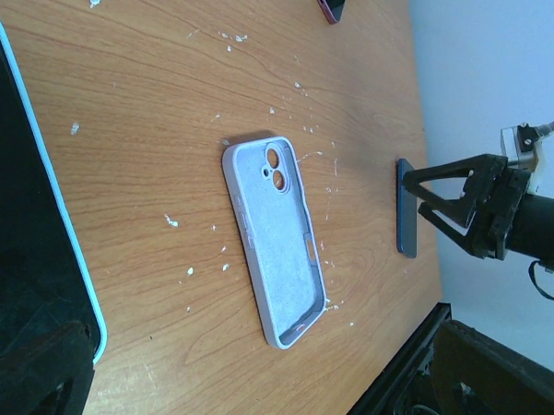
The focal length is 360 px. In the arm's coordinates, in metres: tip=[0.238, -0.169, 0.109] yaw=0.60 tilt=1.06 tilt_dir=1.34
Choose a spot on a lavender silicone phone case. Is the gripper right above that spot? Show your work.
Lavender silicone phone case: at (272, 215)
Going straight down, the gripper lands at: (88, 321)
Offset right in the picture ≈ 0.141 m
Offset up in the picture ≈ 0.067 m
Picture right, in the arm's axes = (cos(yaw), sin(yaw)) = (cos(0.60), sin(0.60)) = (0.825, 0.565)
Picture up, in the arm's axes = (-sin(yaw), cos(yaw)) = (-0.565, 0.825)
Move = offset right × picture right + offset up × picture up = 0.141 × (0.825, 0.565) + 0.067 × (-0.565, 0.825) = (0.078, 0.135) m
Target = tip + move = (0.238, -0.169) + (0.078, 0.135) = (0.316, -0.034) m
Length of the move = √(0.078² + 0.135²) = 0.156 m
Lined up (within 0.02 m)? 0.156 ≥ 0.02, so no
